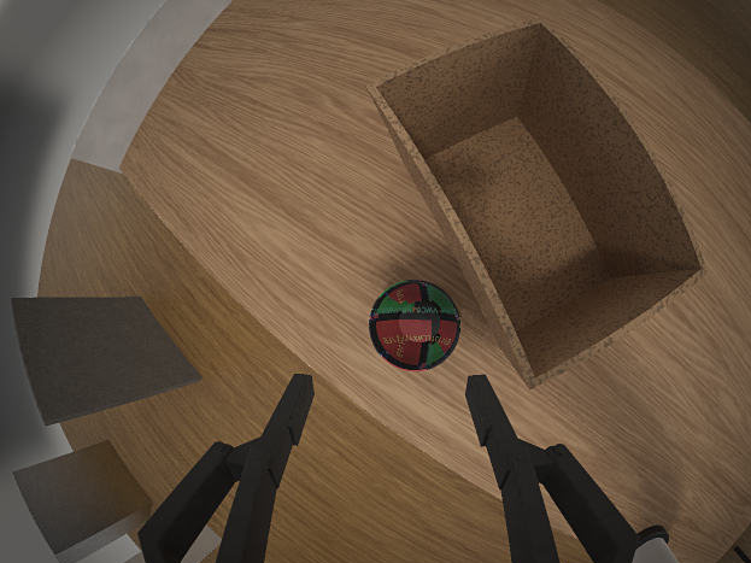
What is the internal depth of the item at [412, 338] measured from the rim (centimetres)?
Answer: 4.3 cm.
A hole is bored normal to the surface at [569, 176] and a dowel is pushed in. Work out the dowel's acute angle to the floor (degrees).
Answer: 0°.
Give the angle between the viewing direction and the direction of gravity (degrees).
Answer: 16°.
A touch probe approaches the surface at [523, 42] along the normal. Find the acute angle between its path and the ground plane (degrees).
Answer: 0°.
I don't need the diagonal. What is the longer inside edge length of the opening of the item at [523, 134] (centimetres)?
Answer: 21.0 cm.
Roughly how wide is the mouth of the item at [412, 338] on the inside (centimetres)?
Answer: 8.4 cm.
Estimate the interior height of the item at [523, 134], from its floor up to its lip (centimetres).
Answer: 14.9 cm.
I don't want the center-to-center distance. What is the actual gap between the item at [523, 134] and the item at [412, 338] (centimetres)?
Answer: 2.1 cm.
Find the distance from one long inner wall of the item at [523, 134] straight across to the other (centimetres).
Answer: 14.2 cm.
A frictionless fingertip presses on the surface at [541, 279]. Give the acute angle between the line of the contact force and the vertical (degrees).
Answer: 0°.
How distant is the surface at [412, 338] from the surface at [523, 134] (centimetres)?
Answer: 26.2 cm.
